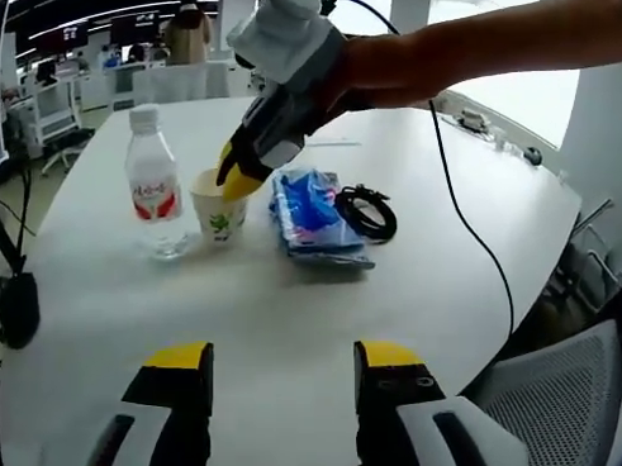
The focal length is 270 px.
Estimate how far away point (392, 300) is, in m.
0.28
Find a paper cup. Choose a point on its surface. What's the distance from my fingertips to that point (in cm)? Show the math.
Where the fingertips would meet: pixel (278, 330), depth ≈ 12.4 cm
Paper cup: pixel (221, 217), depth ≈ 28.6 cm
Forward = object depth - fingertip depth = 28.6 - 12.4 = 16.2 cm
Right of the fingertips ≈ -6.5 cm
Down from the fingertips ≈ -6.2 cm
Total distance = √(forward² + right² + down²) = √(16.2² + (-6.5)² + (-6.2)²) = 18.5 cm
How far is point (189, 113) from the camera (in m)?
0.81
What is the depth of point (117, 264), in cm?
27.9
